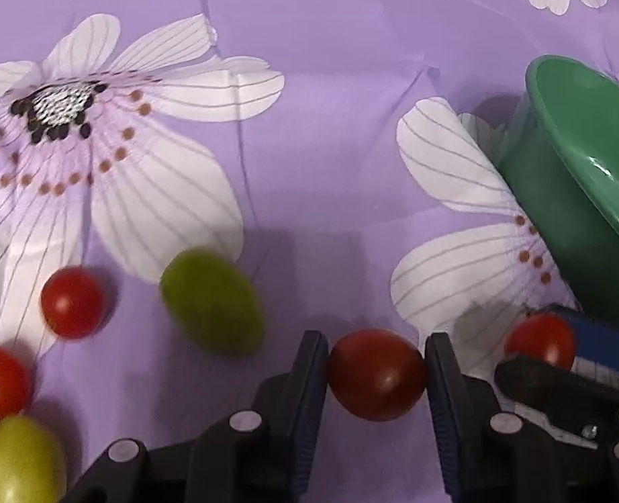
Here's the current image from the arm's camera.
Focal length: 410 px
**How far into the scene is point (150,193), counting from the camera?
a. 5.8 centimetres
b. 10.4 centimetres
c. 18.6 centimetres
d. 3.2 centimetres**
c

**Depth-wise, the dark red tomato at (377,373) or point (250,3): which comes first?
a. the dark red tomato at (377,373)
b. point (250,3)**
a

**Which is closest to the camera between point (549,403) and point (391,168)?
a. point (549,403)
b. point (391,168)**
a

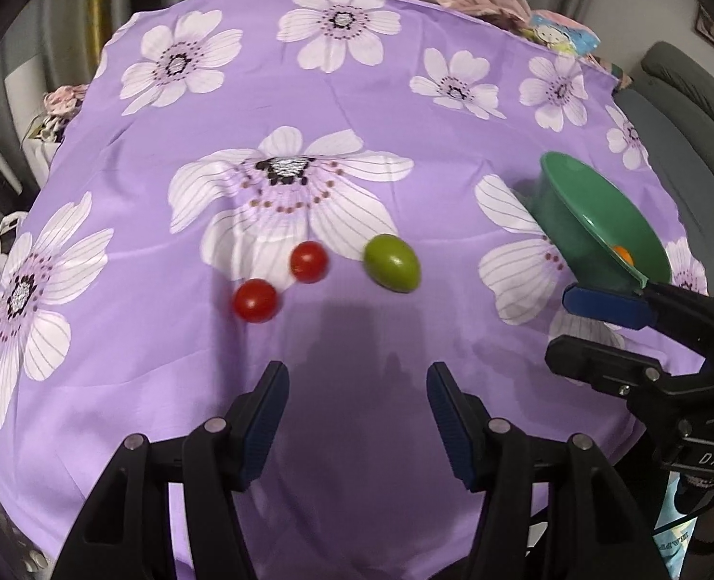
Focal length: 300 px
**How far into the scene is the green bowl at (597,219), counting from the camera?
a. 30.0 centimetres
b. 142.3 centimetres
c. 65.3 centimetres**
a

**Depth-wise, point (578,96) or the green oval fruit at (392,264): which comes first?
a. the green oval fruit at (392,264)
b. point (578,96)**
a

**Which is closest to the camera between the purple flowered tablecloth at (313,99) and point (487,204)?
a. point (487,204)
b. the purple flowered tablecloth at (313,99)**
a

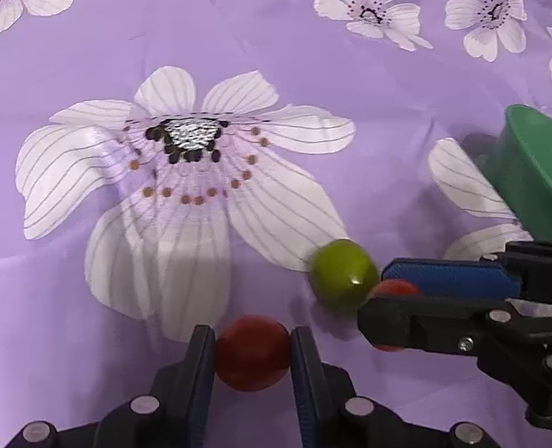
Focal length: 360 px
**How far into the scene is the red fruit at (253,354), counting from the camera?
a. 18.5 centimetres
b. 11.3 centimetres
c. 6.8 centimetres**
b

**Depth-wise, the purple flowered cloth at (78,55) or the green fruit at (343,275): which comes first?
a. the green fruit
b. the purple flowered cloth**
a

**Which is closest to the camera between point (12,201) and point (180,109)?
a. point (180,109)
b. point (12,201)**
b

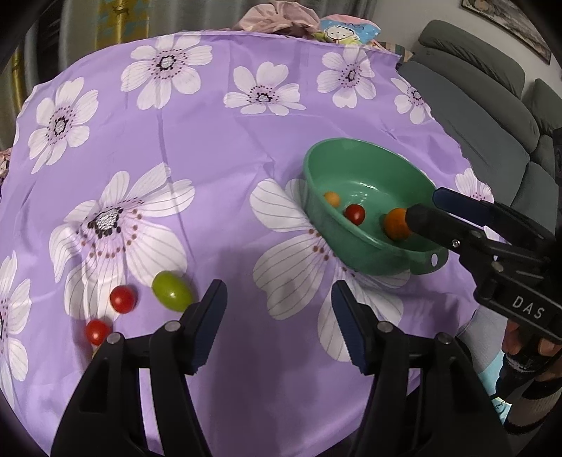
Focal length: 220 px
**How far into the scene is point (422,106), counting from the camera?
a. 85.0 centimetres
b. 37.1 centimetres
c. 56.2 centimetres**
c

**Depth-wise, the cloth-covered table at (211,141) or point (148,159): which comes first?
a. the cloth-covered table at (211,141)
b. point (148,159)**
b

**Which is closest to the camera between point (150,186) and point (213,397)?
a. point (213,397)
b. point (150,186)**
a

